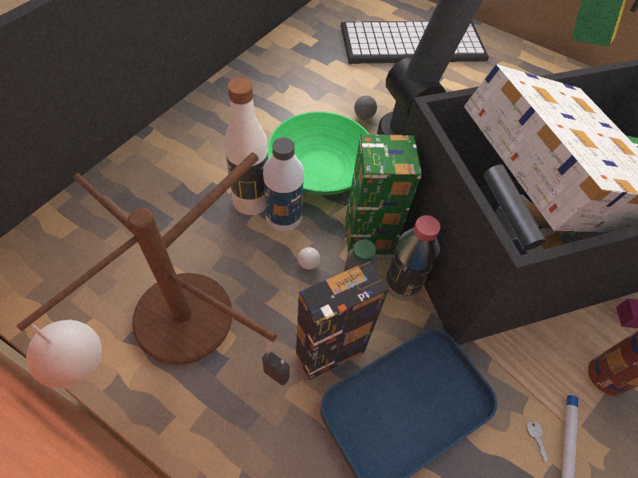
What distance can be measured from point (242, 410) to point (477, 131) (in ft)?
1.648

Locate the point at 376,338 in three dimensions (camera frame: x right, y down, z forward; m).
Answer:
(0.080, 0.139, 0.666)

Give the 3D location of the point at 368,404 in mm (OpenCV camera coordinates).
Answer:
(63, 212, 613)

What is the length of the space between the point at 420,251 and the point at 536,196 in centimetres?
14.8

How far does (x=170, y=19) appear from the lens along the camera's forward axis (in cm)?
78.4

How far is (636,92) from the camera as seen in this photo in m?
0.718

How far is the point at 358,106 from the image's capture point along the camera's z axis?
2.879ft

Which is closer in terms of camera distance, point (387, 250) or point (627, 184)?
point (627, 184)

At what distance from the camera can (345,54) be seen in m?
1.012

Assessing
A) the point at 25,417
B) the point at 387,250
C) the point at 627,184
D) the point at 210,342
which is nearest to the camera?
the point at 25,417

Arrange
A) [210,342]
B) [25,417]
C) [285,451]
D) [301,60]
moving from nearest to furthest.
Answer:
[25,417] → [285,451] → [210,342] → [301,60]

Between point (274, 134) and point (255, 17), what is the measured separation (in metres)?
0.324

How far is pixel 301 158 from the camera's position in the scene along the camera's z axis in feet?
2.744

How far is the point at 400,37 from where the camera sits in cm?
103.3

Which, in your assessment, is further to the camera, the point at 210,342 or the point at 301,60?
the point at 301,60

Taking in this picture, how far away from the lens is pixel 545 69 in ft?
3.353

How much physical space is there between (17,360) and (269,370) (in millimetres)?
1013

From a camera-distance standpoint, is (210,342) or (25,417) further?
(210,342)

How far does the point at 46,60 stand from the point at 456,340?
2.187 feet

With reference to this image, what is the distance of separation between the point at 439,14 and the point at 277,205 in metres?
0.352

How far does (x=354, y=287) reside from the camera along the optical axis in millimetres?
497

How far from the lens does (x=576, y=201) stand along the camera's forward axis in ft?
1.590

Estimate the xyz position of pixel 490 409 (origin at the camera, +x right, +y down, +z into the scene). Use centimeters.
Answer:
(22.1, 22.0, 61.5)
